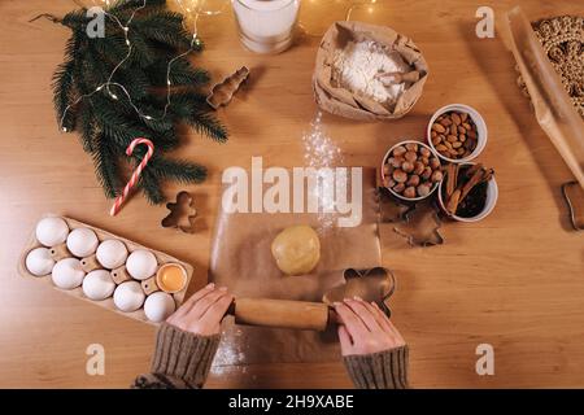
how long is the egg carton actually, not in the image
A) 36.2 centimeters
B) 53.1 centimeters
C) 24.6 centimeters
C
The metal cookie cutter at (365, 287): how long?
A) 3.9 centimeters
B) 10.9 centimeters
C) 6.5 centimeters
B
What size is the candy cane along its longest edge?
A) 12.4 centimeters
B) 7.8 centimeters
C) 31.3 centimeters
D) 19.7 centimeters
A
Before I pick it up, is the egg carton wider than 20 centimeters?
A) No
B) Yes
A
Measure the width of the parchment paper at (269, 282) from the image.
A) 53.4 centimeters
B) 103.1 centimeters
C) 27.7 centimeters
C
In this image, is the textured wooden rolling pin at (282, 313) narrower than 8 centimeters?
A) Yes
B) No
A
